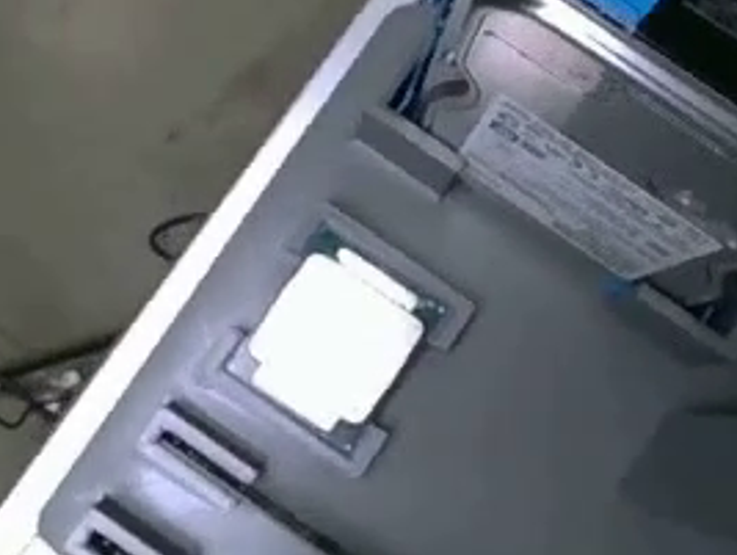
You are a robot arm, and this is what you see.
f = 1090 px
**Report the depth value at the square silver processor chip at (338, 341).**
Estimated at 32.5cm.

**Report the depth value at the surface at (382, 211).**
Estimated at 34.3cm.

**Report the depth value at the grey parts tray at (658, 382).**
Estimated at 34.2cm.

**Report the depth value at the surface at (247, 1).**
Estimated at 124.0cm.

**Report the depth value at the surface at (89, 465).**
Estimated at 33.2cm.

**Report the depth value at the surface at (550, 454).**
Estimated at 33.8cm.

**Who's farther from the camera here, the surface at (478, 365) or the surface at (724, 236)?**
That's the surface at (478, 365).

**Tell me how far into the scene the surface at (86, 448) sits, measured from the camera.**
33.3cm from the camera.

